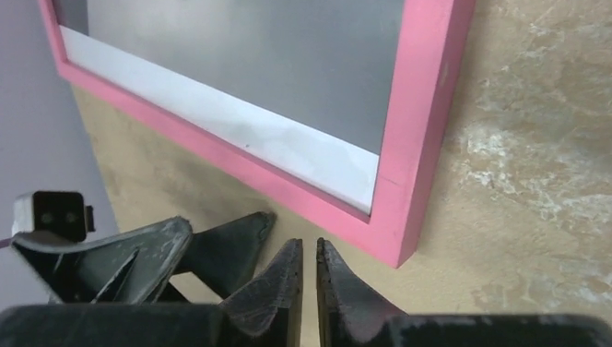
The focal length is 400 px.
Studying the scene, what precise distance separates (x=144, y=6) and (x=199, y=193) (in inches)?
6.27

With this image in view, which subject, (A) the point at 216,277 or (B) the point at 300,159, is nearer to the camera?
(B) the point at 300,159

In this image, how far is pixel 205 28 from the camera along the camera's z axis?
0.27 metres

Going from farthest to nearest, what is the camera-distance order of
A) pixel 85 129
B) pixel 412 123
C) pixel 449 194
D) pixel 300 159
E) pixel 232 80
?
pixel 85 129, pixel 232 80, pixel 300 159, pixel 449 194, pixel 412 123

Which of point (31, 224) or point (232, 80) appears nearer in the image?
point (232, 80)

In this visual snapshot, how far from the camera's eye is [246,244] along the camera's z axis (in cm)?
29.7

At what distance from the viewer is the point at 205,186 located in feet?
1.16

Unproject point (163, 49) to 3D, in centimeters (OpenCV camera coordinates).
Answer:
(-11.0, -9.6, 31.2)

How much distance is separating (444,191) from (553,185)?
0.157 ft

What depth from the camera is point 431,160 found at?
0.19 meters

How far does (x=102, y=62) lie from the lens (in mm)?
389

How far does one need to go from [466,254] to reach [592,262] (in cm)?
5.3

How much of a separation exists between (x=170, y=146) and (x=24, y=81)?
0.802 feet

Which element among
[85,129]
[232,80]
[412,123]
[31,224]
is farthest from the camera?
[85,129]

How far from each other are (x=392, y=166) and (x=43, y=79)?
479 millimetres

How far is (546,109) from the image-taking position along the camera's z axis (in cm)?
15.1

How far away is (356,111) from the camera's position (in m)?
0.21

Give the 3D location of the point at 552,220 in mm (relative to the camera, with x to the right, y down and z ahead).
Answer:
(103, 20, 164)

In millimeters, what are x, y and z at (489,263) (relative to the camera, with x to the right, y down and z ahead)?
(89, 44, 191)

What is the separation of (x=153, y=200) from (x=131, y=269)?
0.23 metres

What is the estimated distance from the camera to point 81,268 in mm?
238

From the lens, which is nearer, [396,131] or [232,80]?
[396,131]

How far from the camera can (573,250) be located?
0.534ft
